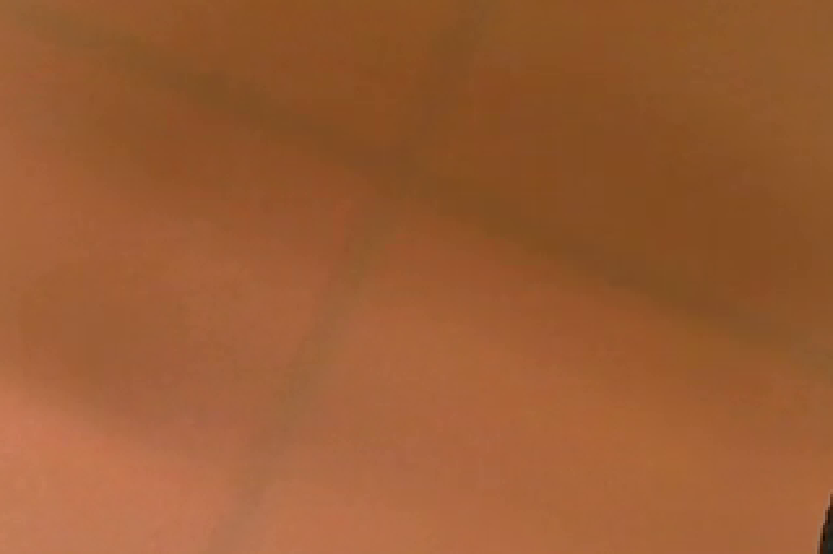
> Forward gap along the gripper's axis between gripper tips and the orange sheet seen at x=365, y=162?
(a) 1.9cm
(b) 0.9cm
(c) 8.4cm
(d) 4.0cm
(d)
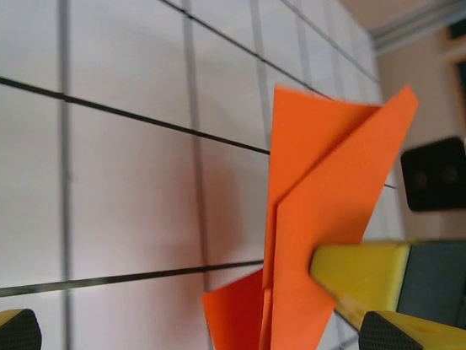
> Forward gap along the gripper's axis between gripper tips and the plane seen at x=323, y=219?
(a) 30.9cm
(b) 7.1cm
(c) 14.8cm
(b)
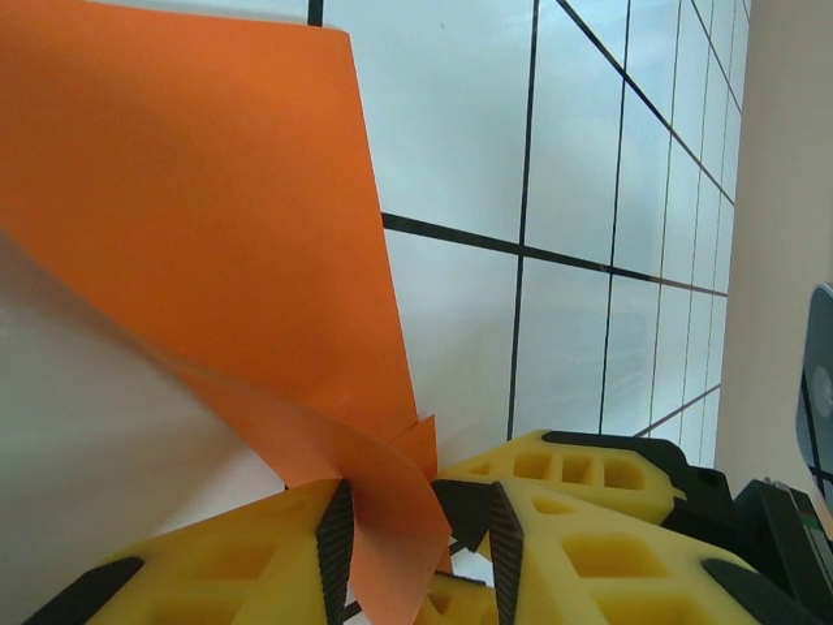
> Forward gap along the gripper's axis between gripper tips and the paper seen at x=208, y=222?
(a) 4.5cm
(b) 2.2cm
(b)
